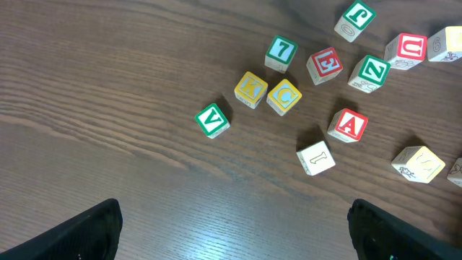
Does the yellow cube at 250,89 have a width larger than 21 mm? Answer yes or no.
yes
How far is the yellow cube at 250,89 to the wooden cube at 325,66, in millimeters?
91 mm
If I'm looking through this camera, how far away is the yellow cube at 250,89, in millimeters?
277 mm
